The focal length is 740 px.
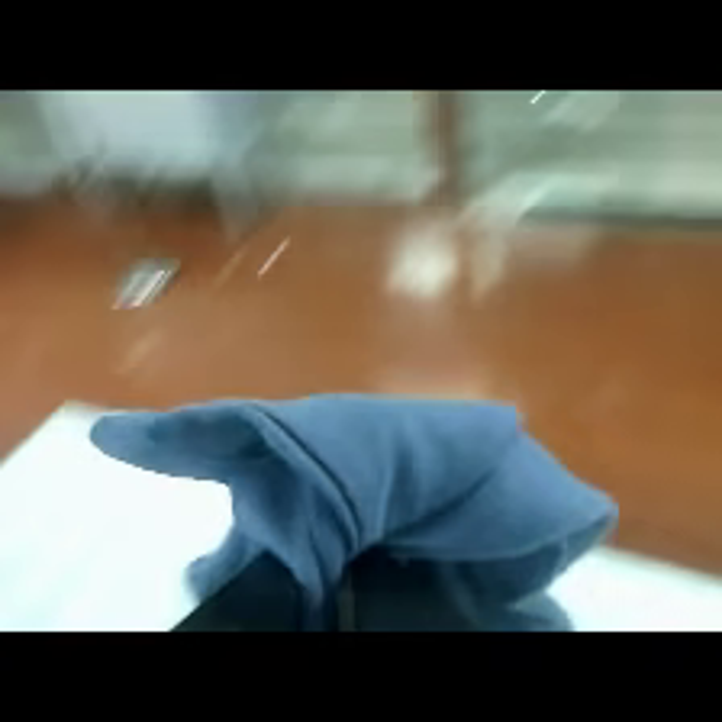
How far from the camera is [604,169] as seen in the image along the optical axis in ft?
3.24

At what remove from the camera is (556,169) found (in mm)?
1014

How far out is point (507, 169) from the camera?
3.420 feet

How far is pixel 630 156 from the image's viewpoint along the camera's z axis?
38.02 inches

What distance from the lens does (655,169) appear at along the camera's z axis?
96.1 centimetres
